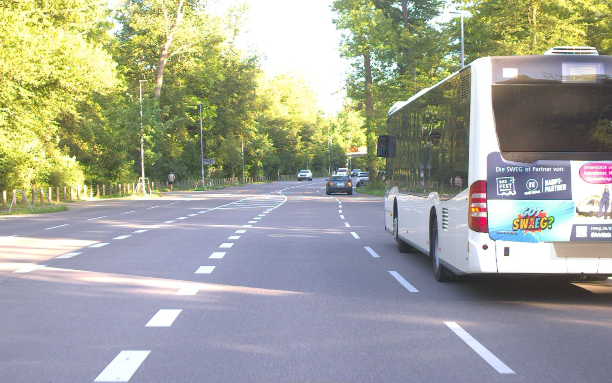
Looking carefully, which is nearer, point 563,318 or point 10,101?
point 563,318

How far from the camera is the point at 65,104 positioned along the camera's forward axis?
2339 inches

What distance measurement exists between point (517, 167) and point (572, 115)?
2.57ft

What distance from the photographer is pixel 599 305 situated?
1284 centimetres

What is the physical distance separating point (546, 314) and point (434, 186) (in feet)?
16.2

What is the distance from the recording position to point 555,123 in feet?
38.0

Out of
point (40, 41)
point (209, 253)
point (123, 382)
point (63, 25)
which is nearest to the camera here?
point (123, 382)

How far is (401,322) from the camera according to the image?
1130 cm

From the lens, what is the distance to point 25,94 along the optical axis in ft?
159

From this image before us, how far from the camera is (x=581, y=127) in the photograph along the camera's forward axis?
11.5 m

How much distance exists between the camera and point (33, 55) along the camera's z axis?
47656 millimetres

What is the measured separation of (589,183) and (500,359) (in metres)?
3.11

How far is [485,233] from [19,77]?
40.7m

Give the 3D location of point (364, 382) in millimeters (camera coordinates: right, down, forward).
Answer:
(446, 1431, 8077)

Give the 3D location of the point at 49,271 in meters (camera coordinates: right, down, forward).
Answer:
(-3.94, 1.29, 16.90)

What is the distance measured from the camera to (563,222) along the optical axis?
37.9ft

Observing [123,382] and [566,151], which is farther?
[566,151]

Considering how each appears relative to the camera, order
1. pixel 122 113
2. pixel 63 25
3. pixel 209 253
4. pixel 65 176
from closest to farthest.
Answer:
pixel 209 253
pixel 63 25
pixel 65 176
pixel 122 113

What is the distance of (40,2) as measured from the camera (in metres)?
49.5

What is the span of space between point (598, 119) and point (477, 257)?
2135 millimetres

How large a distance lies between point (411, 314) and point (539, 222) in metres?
1.71

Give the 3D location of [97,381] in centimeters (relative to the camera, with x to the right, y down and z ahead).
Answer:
(-151, 140, 799)

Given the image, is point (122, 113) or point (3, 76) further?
point (122, 113)
